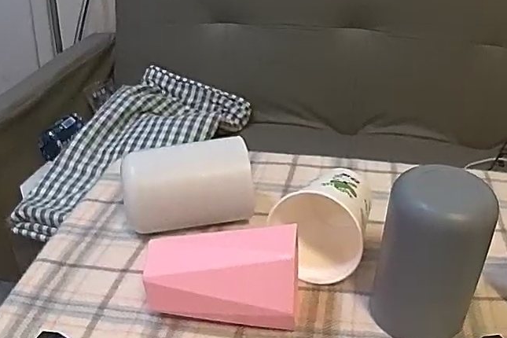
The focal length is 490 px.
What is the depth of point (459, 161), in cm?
94.1
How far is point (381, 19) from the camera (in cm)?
95.9
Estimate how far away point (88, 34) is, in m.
1.25
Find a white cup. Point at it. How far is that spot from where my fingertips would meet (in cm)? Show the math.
Where the fingertips would meet: pixel (266, 327), depth ≈ 13.1 cm
White cup: pixel (328, 211), depth ≈ 32.8 cm
Ahead = object depth − fingertip depth = 32.8 − 13.1 = 19.7 cm
Right of the fingertips ≈ 4.1 cm
Down from the fingertips ≈ -2.7 cm
Distance = √(ahead² + right² + down²) = √(19.7² + 4.1² + (-2.7)²) = 20.3 cm
